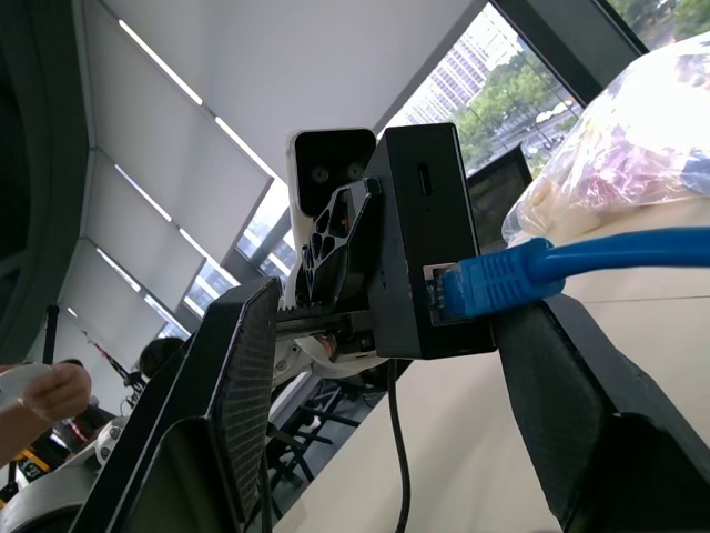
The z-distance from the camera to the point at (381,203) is eleven centimetres.
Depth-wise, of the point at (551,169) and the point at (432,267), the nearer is the point at (432,267).
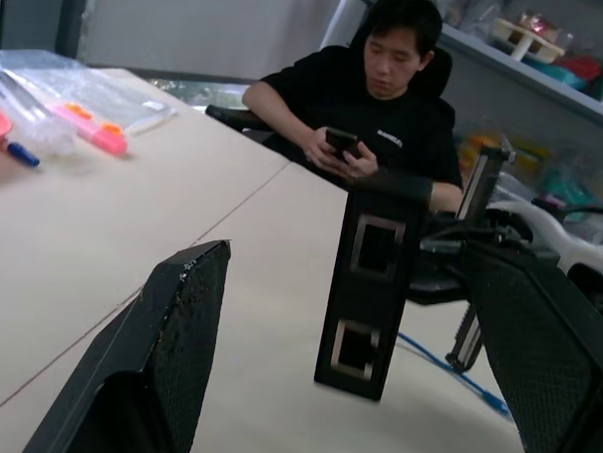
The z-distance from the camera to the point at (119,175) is forty-four centimetres.
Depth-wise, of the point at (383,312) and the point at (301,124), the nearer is the point at (383,312).
